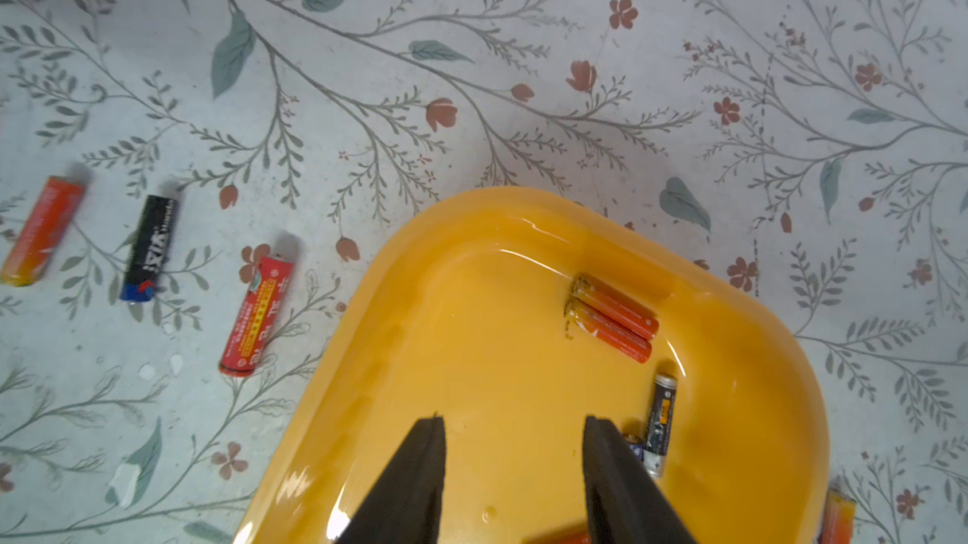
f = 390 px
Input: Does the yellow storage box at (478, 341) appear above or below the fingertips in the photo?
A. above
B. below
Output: A
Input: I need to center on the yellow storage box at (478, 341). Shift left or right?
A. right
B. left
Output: B
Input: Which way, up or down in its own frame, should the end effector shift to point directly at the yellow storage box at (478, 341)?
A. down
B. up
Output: A
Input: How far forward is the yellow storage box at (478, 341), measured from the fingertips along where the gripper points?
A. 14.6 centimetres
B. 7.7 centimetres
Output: B
